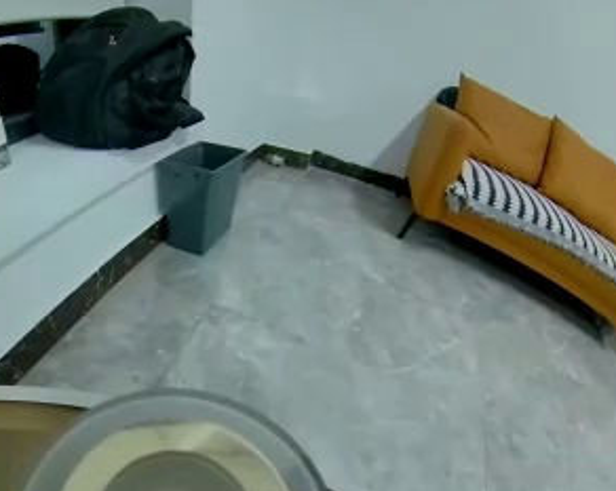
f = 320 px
Of the pair the point at (184,378) and the point at (465,416), the one farther out is the point at (465,416).
Seen from the camera, the point at (366,93) lies at a depth of 186.8 cm.
Between the point at (53,83) and the point at (3,135), the one closer to the camera is the point at (3,135).
In this image, the depth of the point at (66,74) is roughly 55.5 cm.
The point at (378,365) appears at a camera distance of 84.8 cm.
